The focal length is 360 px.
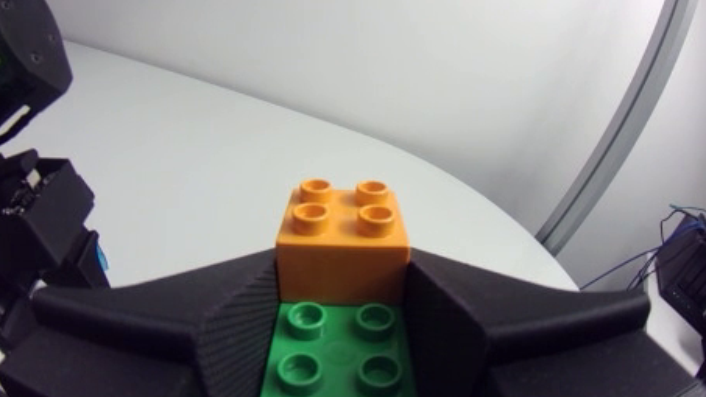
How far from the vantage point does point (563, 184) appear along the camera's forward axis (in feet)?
2.859

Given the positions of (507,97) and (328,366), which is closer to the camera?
(328,366)

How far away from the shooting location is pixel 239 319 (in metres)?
0.058

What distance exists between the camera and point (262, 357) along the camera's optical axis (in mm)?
73

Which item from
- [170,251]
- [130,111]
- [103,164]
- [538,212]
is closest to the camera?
[170,251]

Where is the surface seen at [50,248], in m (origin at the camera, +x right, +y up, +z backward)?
(-0.112, -0.023, -0.096)

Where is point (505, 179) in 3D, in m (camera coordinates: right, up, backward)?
(0.400, 0.042, -0.871)

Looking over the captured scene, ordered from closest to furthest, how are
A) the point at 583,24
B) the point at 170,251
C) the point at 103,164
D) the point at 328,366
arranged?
the point at 328,366
the point at 170,251
the point at 103,164
the point at 583,24

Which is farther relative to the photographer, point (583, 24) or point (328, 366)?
point (583, 24)

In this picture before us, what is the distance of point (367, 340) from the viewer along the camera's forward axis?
0.277ft

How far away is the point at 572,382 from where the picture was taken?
0.035 metres

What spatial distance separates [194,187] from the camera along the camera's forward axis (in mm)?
458

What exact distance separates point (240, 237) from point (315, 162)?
24.1 centimetres

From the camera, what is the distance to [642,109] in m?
0.476

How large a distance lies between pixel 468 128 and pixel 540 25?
299 mm

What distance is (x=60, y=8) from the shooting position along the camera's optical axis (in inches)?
24.07

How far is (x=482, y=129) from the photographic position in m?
0.793

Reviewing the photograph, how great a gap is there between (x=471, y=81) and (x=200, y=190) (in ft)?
1.964

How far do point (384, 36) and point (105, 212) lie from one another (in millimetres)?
606

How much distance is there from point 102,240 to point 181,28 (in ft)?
1.857

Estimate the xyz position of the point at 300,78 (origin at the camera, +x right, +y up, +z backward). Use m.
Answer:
(-0.117, 0.262, -0.742)

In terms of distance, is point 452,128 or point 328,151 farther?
point 452,128

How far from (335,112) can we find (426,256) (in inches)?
28.66
